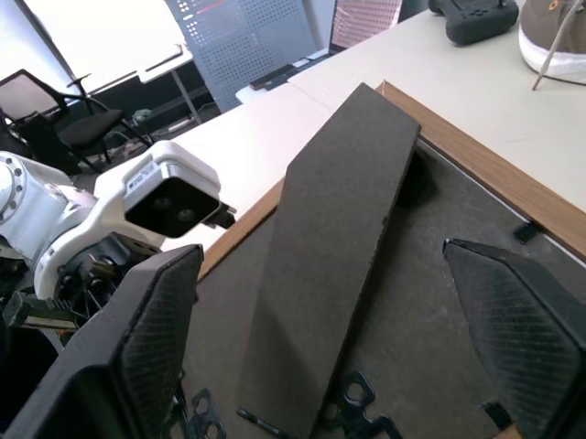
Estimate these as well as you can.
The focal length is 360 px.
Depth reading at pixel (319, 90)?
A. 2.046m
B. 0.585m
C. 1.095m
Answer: B. 0.585m
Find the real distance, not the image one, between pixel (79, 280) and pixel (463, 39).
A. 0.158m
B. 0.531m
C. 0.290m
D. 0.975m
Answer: B. 0.531m
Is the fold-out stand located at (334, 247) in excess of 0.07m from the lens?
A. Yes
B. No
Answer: A. Yes
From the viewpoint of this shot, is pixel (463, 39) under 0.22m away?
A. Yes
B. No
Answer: B. No
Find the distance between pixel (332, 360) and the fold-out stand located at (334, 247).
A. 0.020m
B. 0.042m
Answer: B. 0.042m
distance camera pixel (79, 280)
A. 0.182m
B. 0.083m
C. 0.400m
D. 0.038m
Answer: A. 0.182m
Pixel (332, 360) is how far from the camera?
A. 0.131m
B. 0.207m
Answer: A. 0.131m
